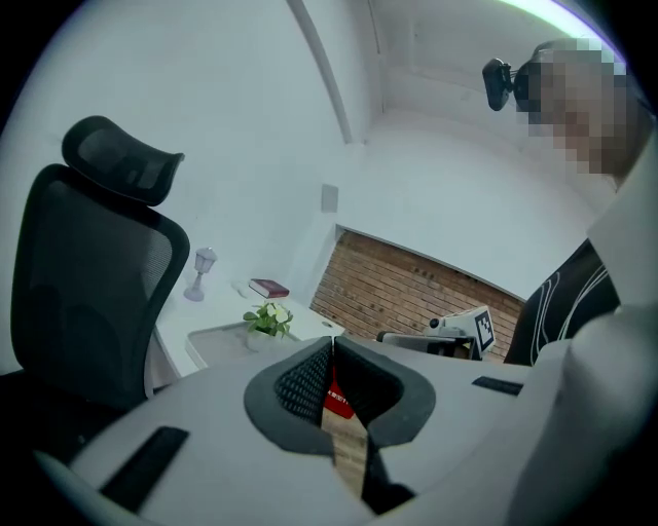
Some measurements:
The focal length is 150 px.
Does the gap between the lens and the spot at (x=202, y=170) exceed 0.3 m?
yes
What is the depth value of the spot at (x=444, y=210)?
1.000 m
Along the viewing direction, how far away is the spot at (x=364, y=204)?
1.210 m
